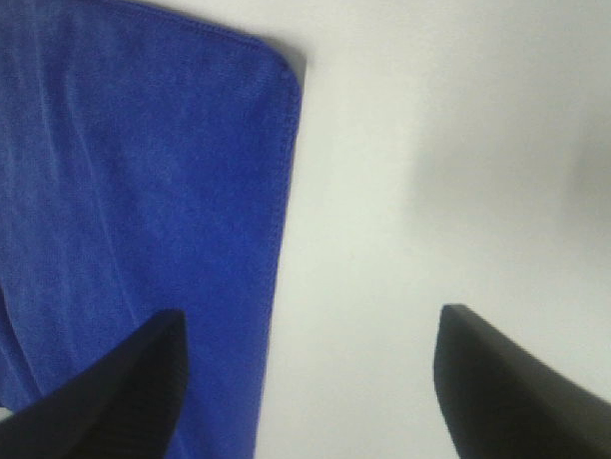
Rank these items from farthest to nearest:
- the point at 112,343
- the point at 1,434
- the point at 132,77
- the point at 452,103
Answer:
1. the point at 112,343
2. the point at 132,77
3. the point at 452,103
4. the point at 1,434

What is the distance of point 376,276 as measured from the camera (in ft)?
0.721

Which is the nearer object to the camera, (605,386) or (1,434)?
(1,434)

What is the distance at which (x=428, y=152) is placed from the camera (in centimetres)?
19.1

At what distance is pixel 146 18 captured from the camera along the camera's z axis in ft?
0.752

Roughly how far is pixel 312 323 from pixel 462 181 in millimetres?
102

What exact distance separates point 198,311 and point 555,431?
0.221 m

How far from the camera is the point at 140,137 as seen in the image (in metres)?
0.253

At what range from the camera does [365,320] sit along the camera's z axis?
0.755ft

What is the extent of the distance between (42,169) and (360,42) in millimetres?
207

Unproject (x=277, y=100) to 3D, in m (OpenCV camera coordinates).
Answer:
(-0.012, -0.054, 0.209)

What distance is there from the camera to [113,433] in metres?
0.082

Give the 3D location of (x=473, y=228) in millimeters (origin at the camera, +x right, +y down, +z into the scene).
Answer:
(64, 0, 192)

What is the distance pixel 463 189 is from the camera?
0.620ft

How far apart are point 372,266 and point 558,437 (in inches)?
5.89

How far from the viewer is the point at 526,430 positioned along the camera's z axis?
0.262 feet

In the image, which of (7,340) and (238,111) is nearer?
(238,111)

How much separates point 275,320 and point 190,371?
7.0 cm

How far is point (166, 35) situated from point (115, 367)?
0.180 metres

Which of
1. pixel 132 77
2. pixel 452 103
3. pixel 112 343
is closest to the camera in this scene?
pixel 452 103

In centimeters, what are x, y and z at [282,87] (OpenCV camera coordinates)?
(-1.0, -5.9, 20.7)

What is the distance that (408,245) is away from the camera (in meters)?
0.208

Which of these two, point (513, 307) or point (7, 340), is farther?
point (7, 340)
